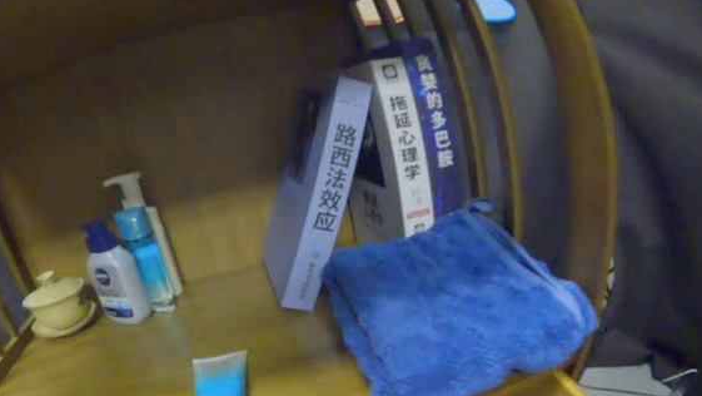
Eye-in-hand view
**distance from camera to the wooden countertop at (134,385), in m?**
0.28 m.

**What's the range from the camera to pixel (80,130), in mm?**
424 mm.

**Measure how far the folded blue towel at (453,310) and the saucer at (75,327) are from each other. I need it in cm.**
40 cm.

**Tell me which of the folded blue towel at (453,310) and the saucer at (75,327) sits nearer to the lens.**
The folded blue towel.

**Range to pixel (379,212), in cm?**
45 cm.

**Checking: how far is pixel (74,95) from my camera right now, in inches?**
16 in.

